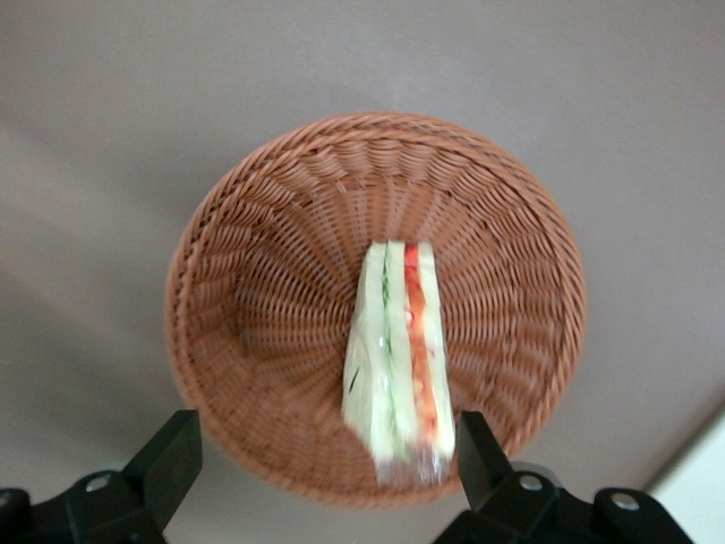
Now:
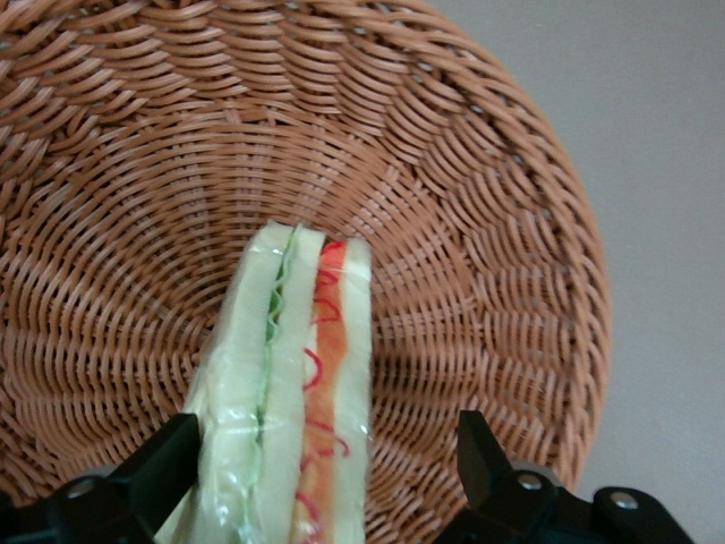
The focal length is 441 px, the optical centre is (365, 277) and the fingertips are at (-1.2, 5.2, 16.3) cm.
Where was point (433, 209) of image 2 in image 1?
[465, 212]
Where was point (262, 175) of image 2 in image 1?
[364, 217]
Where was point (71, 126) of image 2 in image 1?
[262, 217]
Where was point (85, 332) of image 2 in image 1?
[288, 324]
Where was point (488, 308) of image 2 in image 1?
[510, 262]
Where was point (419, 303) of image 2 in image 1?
[468, 267]
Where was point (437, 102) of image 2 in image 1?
[453, 162]
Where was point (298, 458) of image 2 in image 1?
[410, 359]
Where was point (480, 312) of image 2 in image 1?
[506, 264]
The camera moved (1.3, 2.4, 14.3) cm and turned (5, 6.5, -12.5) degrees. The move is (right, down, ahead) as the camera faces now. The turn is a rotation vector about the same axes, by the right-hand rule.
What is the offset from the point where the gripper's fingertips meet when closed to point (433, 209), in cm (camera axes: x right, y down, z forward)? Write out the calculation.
Match in image 1: (465, 212)
Lens distortion: small
Without the rotation = (465, 212) rotated by (-5, -6.5, 12.5) degrees = (421, 269)
Shift in y = 269 − 209 = 60 px
Pixels from centre = 269 − 277 = -8 px
Depth = (focal length × move down − pixels from centre × move ahead) / shift = (441 × 2.4 − (-8) × 14.3) / 60 = (1058.4 − (-114.4)) / 60 = 1172.8 / 60 = 19.5 cm
Right of the camera = (x − centre x) × depth / focal length = (433 − 365) × 19.5 / 441 = 3.0 cm
Down from the camera = (y − centre y) × depth / focal length = (209 − 277) × 19.5 / 441 = -3.0 cm
From the fingertips = (right, down, depth) − fingertips = (3.0, -3.0, 19.5) − (-1.2, 5.2, 16.3) = (4.2, -8.2, 3.2) cm
Between the fingers? no
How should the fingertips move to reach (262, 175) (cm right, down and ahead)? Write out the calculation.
Match in image 1: (364, 217)
Lens distortion: small
Without the rotation = (364, 217) rotated by (-5, -6.5, 12.5) degrees = (323, 251)
Shift in y = 251 − 175 = 76 px
Pixels from centre = 251 − 277 = -26 px
Depth = (focal length × move down − pixels from centre × move ahead) / shift = (441 × 2.4 − (-26) × 14.3) / 76 = (1058.4 − (-371.8)) / 76 = 1430.2 / 76 = 18.8 cm
Right of the camera = (x − centre x) × depth / focal length = (262 − 365) × 18.8 / 441 = -4.4 cm
Down from the camera = (y − centre y) × depth / focal length = (175 − 277) × 18.8 / 441 = -4.3 cm
From the fingertips = (right, down, depth) − fingertips = (-4.4, -4.3, 18.8) − (-1.2, 5.2, 16.3) = (-3.2, -9.5, 2.5) cm
Between the fingers? no
